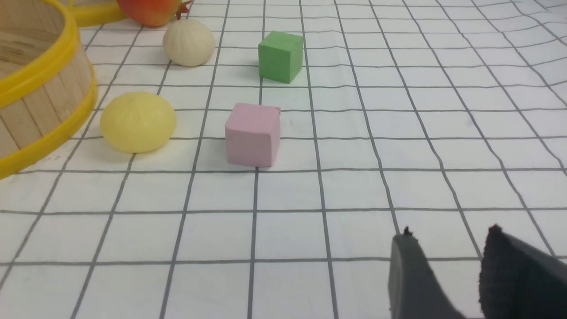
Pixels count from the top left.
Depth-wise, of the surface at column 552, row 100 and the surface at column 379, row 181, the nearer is the surface at column 379, row 181.
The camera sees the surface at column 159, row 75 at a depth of 40 cm.
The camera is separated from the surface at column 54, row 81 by 30 cm.
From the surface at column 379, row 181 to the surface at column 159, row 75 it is 24 cm.
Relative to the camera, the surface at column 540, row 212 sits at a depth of 28 cm.
